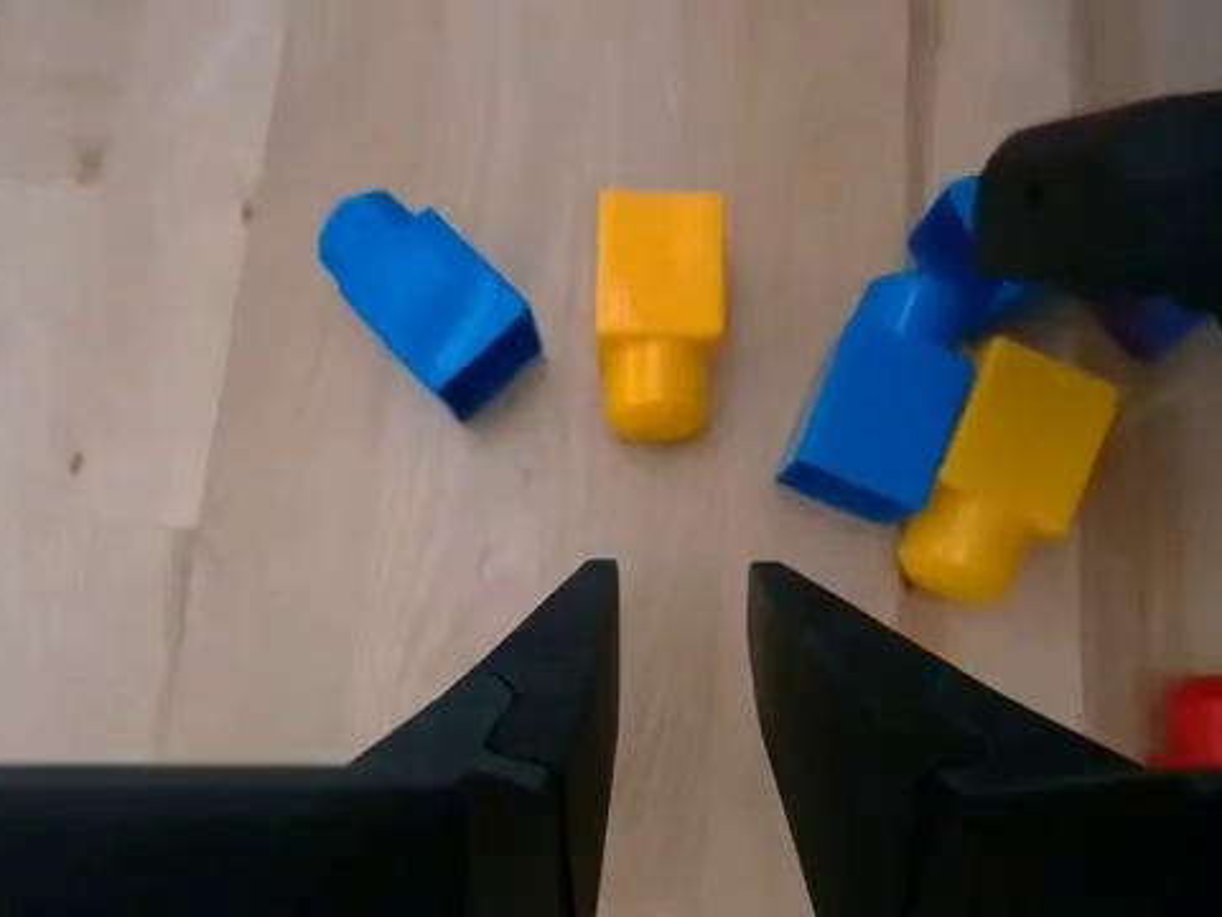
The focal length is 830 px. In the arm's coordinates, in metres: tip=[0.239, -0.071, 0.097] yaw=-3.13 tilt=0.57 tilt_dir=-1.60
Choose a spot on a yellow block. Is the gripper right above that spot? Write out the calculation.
Yellow block: pixel (660, 314)
Where the gripper would land: (633, 632)
Gap right in the image ≈ 0.006 m
Gap up in the image ≈ 0.073 m
Image right, in the arm's axes = (cos(yaw), sin(yaw)) = (cos(-3.13), sin(-3.13)) = (-1.000, -0.012)
Image up, in the arm's axes = (-sin(yaw), cos(yaw)) = (0.012, -1.000)
Move = gap right · image right + gap up · image up = 0.006 · (-1.000, -0.012) + 0.073 · (0.012, -1.000) = (-0.005, -0.073) m
New position = tip + move = (0.239, -0.071) + (-0.005, -0.073) = (0.234, -0.144) m
Length of the move = √((-0.005)² + (-0.073)²) = 0.073 m
Lined up (within 0.02 m)? 0.073 ≥ 0.02, so no
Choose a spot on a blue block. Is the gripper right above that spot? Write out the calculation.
Blue block: pixel (431, 304)
Where the gripper would land: (633, 632)
Gap right in the image ≈ -0.049 m
Gap up in the image ≈ 0.077 m
Image right, in the arm's axes = (cos(yaw), sin(yaw)) = (cos(-3.13), sin(-3.13)) = (-1.000, -0.012)
Image up, in the arm's axes = (-sin(yaw), cos(yaw)) = (0.012, -1.000)
Move = gap right · image right + gap up · image up = -0.049 · (-1.000, -0.012) + 0.077 · (0.012, -1.000) = (0.050, -0.076) m
New position = tip + move = (0.239, -0.071) + (0.050, -0.076) = (0.289, -0.147) m
Length of the move = √(0.050² + (-0.076)²) = 0.091 m
Lined up (within 0.02 m)? 0.091 ≥ 0.02, so no
